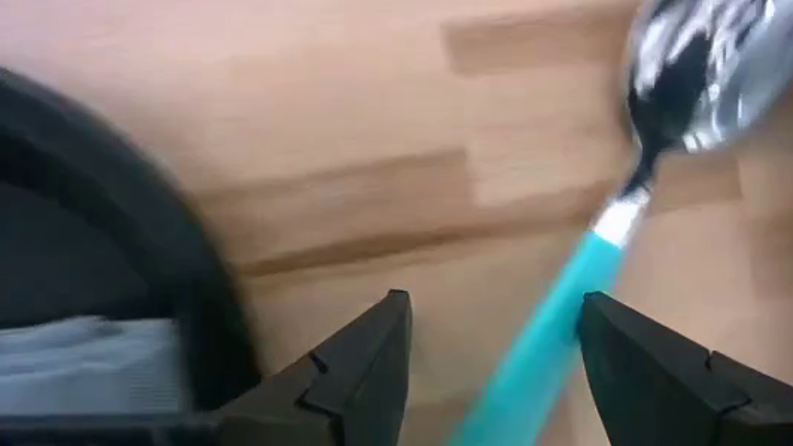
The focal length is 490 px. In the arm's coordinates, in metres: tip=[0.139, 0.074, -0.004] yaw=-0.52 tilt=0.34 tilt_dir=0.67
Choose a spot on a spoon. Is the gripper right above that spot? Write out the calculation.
Spoon: pixel (585, 267)
Where the gripper would land: (498, 306)
Gap right in the image: about 0.020 m
Gap up in the image: about 0.009 m
Image right, in the arm's axes = (cos(yaw), sin(yaw)) = (cos(-0.52), sin(-0.52)) = (0.868, -0.497)
Image up, in the arm's axes = (-sin(yaw), cos(yaw)) = (0.497, 0.868)
Move = gap right * image right + gap up * image up = 0.020 * (0.868, -0.497) + 0.009 * (0.497, 0.868) = (0.022, -0.002) m
New position = tip + move = (0.139, 0.074) + (0.022, -0.002) = (0.161, 0.072) m
Length of the move = sqrt(0.022^2 + (-0.002)^2) = 0.022 m
Lined up (within 0.02 m)? 0.022 >= 0.02, so no
